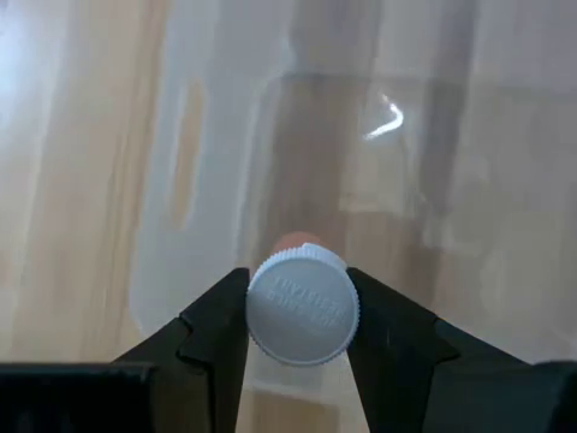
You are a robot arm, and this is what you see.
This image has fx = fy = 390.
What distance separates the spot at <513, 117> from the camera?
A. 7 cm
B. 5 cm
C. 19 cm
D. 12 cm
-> C
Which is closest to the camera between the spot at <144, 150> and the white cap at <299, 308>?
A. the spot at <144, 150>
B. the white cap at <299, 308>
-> B
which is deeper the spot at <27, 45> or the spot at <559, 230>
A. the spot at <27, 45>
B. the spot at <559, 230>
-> A
